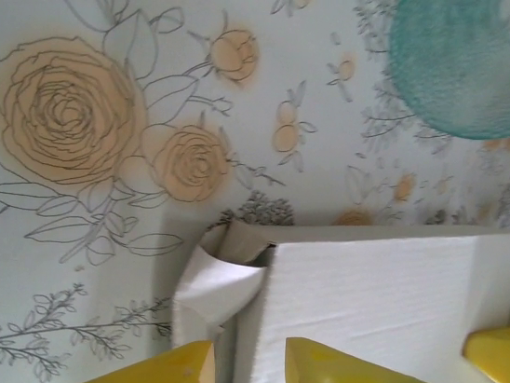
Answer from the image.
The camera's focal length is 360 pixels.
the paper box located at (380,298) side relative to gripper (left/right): right
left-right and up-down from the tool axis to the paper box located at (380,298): 0.060 m right, then 0.031 m down
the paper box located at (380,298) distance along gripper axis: 0.066 m
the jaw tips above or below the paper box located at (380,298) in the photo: below
